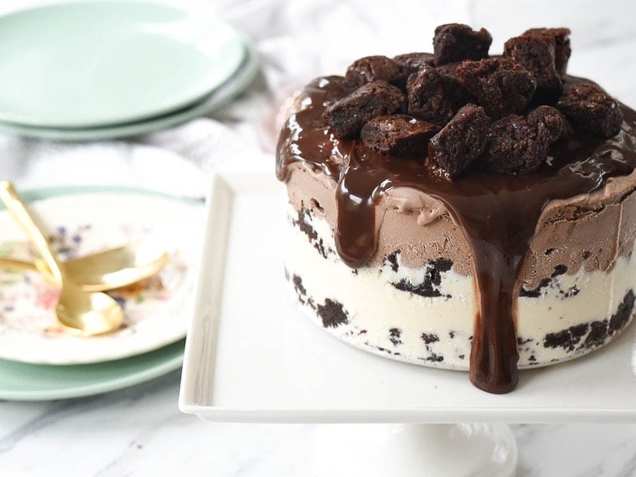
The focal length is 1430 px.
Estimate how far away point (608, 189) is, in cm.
70.6
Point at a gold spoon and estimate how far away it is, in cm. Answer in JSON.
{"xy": [72, 295], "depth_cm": 94.0}
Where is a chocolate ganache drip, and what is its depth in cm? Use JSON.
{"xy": [464, 197], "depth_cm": 69.2}
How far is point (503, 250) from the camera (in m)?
0.695
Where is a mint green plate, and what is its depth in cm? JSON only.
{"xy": [147, 124], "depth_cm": 119.7}
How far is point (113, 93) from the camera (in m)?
1.246
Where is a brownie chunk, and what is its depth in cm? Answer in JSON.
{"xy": [362, 107], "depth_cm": 73.3}
